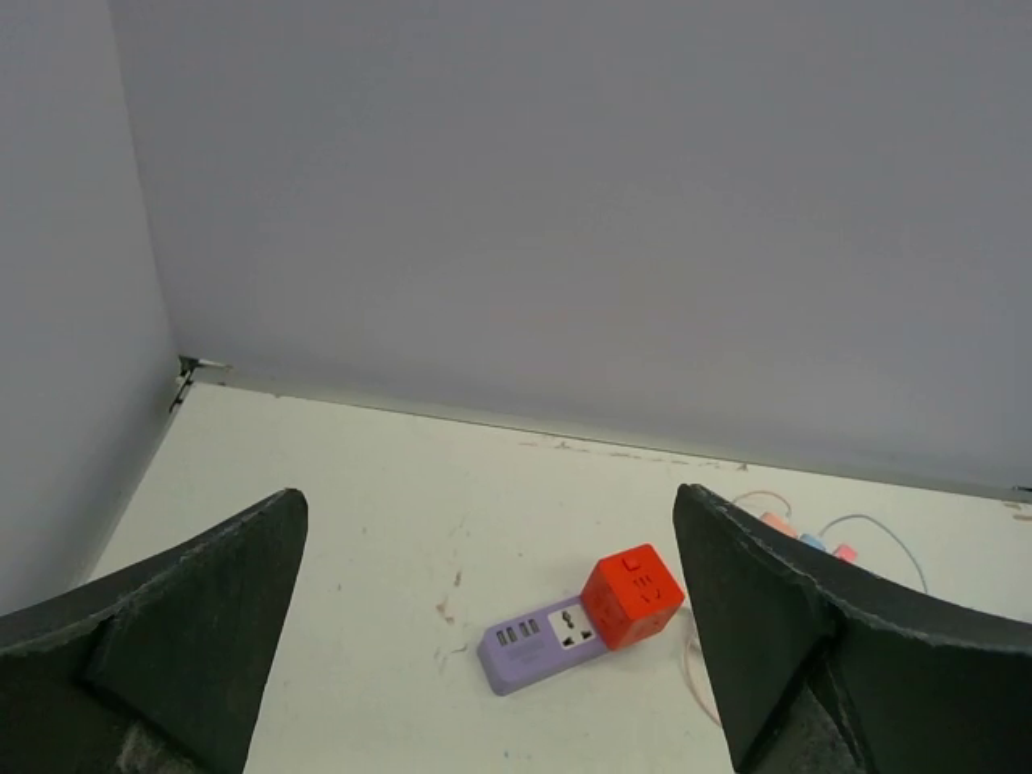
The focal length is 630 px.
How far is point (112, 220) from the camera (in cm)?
53.3
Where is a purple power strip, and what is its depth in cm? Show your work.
Pixel: (528, 649)
Endpoints: (484, 666), (591, 622)
Span in the image = √((591 − 484)² + (666 − 622)²) = 116 px
Physical span ≈ 10.1 cm
Distance = focal length × physical span ÷ span in the image = 630 × 10.1 ÷ 116 = 54.9 cm
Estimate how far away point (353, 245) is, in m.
0.615
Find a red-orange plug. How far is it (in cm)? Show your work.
Pixel: (632, 595)
Endpoints: (607, 556), (654, 635)
Span in the image = √((654 − 607)² + (635 − 556)²) = 92 px
Physical span ≈ 8.2 cm
Distance = focal length × physical span ÷ span in the image = 630 × 8.2 ÷ 92 = 56.2 cm
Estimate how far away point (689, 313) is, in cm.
66.9
